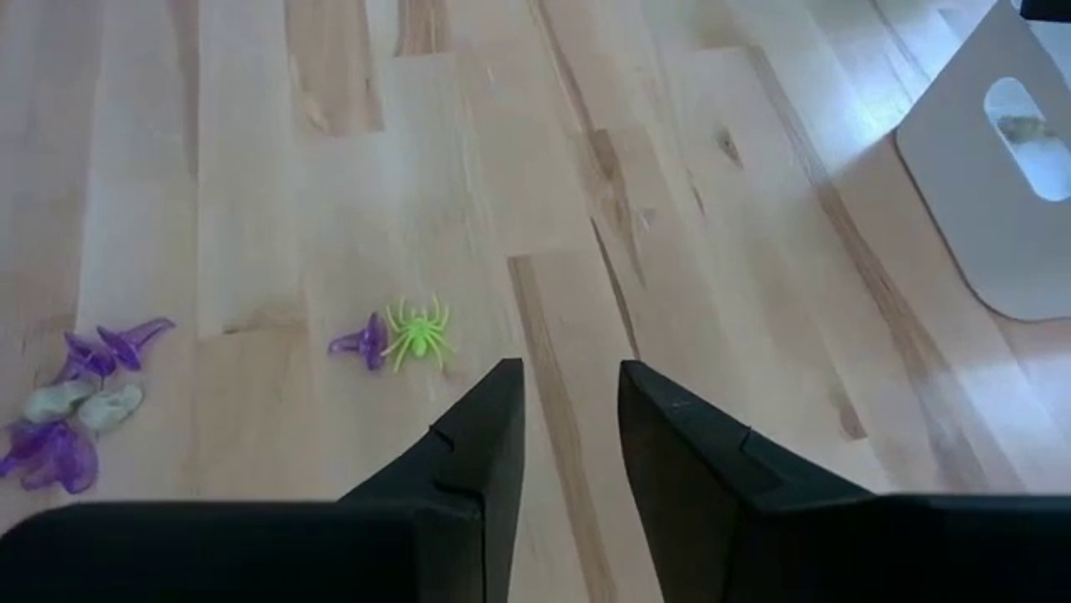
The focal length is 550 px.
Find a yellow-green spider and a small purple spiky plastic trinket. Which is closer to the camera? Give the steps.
Yellow-green spider: at (419, 329), depth ~ 22.6 cm
Small purple spiky plastic trinket: at (54, 453), depth ~ 19.1 cm
Comparison: 19.1 < 22.6
Answer: small purple spiky plastic trinket
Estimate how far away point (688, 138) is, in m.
0.282
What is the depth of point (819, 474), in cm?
6.4
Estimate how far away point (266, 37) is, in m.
0.285
